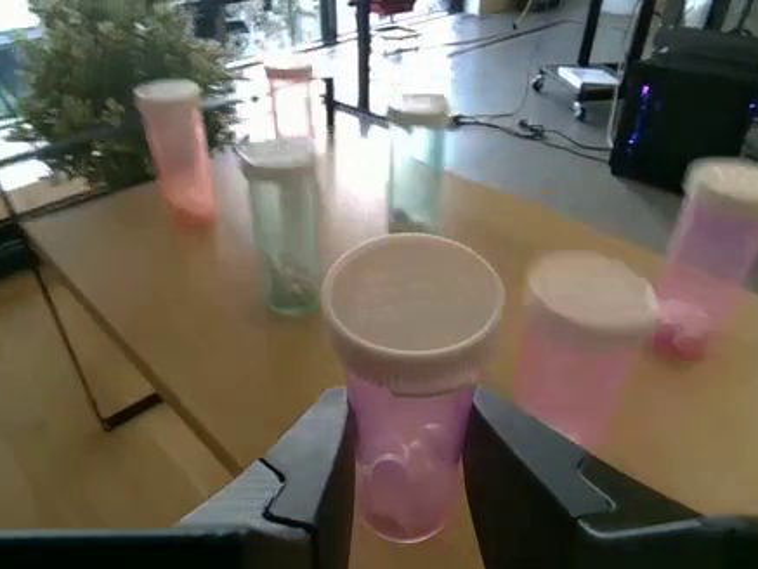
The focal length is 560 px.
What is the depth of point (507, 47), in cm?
412.9
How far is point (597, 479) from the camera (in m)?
0.07
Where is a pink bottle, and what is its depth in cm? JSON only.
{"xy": [741, 196], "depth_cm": 15.5}
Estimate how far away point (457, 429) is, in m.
0.09
